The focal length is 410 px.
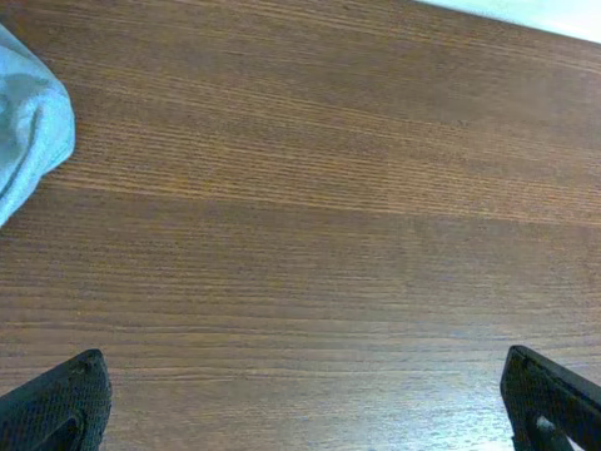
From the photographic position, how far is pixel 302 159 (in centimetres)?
25.2

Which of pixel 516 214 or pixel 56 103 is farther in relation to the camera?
pixel 516 214

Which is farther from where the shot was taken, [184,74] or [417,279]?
[417,279]

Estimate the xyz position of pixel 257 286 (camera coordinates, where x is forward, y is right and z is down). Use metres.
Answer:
(0.241, -0.025, 0.036)

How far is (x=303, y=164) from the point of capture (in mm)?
252

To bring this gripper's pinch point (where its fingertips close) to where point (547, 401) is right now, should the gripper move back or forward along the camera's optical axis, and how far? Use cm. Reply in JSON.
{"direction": "back", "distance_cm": 1.8}

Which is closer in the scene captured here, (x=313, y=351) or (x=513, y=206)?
(x=313, y=351)

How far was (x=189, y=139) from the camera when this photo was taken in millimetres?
236

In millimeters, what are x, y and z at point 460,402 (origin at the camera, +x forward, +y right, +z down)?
(272, 108, 120)

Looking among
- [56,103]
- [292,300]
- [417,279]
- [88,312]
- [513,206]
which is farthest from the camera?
[513,206]

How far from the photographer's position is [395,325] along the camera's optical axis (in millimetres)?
262

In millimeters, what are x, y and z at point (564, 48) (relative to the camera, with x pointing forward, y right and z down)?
(308, 205, -137)

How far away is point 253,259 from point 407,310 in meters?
0.11

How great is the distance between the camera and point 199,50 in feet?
0.79

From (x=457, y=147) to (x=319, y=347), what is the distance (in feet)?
0.54

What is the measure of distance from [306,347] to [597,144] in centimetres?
27.7

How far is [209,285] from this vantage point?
0.23 metres

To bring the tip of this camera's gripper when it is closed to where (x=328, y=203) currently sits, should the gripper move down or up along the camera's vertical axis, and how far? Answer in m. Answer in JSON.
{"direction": "up", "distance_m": 0.048}

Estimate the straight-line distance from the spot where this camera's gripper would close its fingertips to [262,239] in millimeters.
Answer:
152

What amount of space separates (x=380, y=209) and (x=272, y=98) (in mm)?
97

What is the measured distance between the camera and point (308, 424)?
9.64 inches

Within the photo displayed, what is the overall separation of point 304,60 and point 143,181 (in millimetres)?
123

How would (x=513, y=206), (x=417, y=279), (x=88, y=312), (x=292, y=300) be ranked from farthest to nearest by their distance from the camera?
1. (x=513, y=206)
2. (x=417, y=279)
3. (x=292, y=300)
4. (x=88, y=312)

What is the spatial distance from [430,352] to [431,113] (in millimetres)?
162

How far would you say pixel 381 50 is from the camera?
0.27 meters

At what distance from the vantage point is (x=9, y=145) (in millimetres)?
193

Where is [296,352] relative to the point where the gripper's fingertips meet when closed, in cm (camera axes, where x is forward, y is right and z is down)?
(15.0, -0.4, 4.3)
